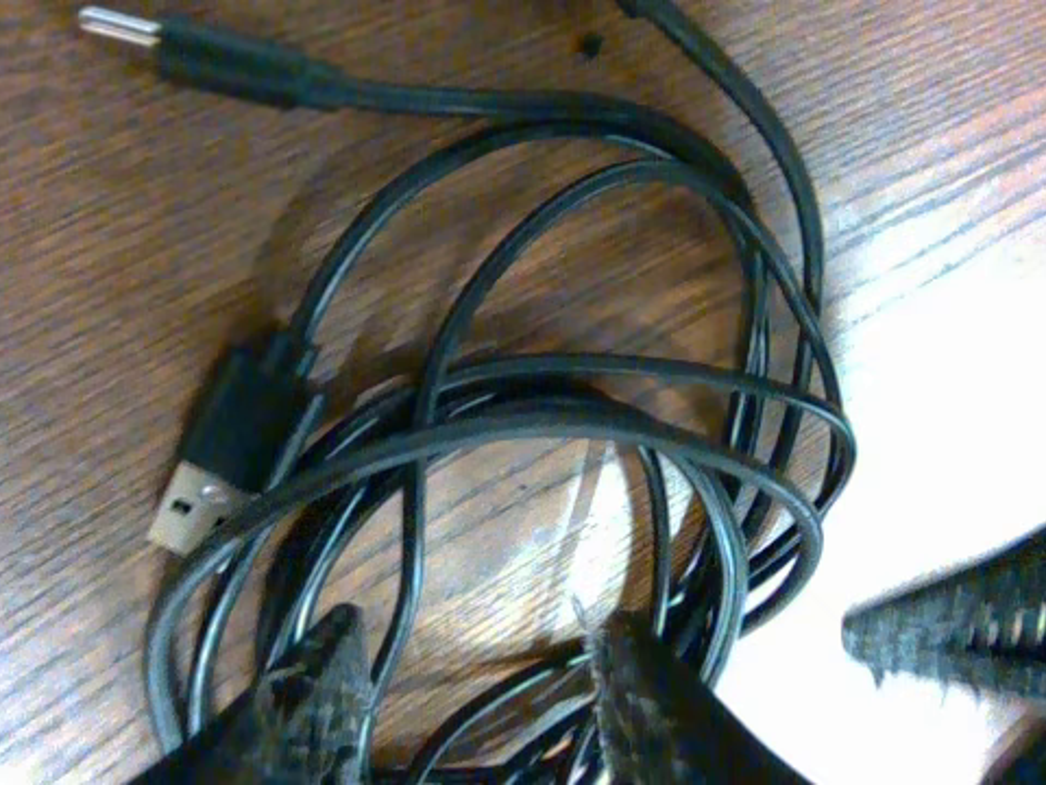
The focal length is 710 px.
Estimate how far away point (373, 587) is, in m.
0.126
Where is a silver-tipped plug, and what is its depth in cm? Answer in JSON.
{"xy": [136, 33], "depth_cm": 8.2}
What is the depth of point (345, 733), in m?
0.078
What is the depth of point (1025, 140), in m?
0.180
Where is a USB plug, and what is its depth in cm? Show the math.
Pixel: (258, 415)
Opposite edges: (183, 552), (295, 342)
Apparent span = sqrt((295 - 183)**2 + (552 - 342)**2) = 238 px
Physical span ~ 3.7 cm
Distance from the camera = focal length * physical span / apparent span = 710 * 3.7 / 238 = 11.0 cm
